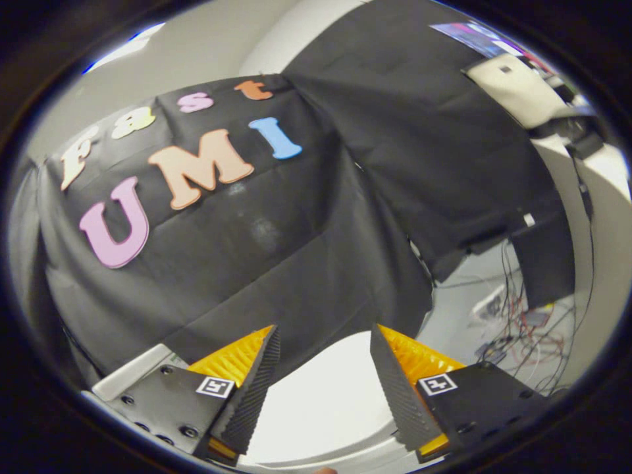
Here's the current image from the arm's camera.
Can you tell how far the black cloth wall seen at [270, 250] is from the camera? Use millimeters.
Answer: 751 millimetres
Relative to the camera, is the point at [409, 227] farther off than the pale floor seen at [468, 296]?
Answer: yes
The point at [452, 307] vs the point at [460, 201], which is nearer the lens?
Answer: the point at [452, 307]
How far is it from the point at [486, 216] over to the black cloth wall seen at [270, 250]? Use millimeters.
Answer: 966 millimetres
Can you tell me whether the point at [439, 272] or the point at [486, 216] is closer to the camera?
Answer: the point at [486, 216]
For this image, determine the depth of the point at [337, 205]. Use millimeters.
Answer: 936 millimetres
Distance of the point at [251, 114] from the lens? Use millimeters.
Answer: 848 millimetres
